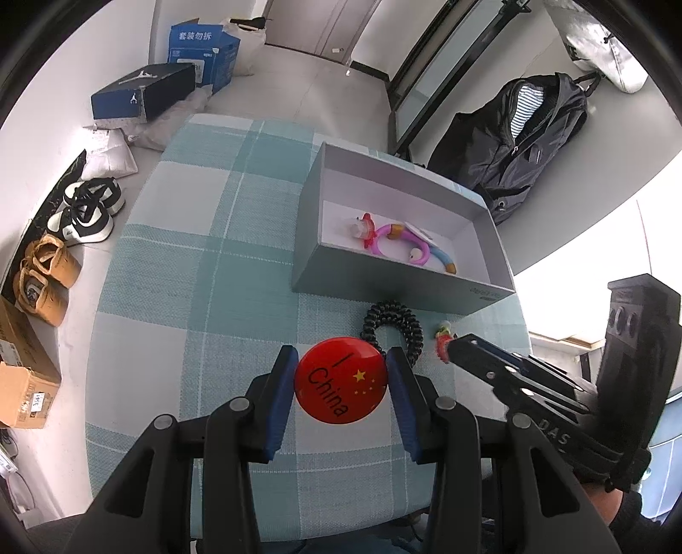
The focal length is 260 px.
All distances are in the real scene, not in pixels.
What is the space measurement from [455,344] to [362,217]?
0.130 m

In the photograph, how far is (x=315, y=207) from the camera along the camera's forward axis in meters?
0.155

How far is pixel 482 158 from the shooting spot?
16.48 inches

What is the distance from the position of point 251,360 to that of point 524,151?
1.778 feet

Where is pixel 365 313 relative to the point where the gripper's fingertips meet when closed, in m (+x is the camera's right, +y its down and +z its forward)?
(0.019, -0.017, 0.070)

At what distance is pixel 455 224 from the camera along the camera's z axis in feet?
0.838

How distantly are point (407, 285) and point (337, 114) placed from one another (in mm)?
1302

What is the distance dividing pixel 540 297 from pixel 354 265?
64.7cm

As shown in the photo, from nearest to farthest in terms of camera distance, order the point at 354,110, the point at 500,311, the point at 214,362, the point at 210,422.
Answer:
the point at 210,422 < the point at 214,362 < the point at 500,311 < the point at 354,110

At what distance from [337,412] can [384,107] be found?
71.89 inches

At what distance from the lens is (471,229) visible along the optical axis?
0.823ft

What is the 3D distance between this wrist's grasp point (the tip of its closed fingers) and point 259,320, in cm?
6.6

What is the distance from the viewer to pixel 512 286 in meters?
0.196

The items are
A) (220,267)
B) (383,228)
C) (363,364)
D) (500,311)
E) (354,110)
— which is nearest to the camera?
(363,364)

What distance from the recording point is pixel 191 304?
151mm

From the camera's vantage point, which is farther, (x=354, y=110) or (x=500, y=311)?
(x=354, y=110)

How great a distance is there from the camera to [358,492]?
14.1 centimetres

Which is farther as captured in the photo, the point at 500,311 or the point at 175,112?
the point at 175,112

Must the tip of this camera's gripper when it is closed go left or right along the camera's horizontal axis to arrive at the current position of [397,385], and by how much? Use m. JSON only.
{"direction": "right", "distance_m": 0.022}

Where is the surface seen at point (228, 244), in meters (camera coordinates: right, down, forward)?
(-0.082, -0.033, 0.178)

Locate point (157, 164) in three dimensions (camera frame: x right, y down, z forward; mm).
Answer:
(-168, -115, 177)

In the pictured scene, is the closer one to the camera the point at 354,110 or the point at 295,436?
the point at 295,436

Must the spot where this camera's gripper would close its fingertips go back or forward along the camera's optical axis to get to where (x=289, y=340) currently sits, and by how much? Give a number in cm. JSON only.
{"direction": "forward", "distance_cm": 3.9}

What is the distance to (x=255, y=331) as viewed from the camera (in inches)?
6.41

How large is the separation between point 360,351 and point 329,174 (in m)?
0.153

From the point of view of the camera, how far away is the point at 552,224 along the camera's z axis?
1.250ft

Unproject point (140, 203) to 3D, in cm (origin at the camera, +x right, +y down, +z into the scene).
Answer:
(-16.2, -7.0, 15.8)
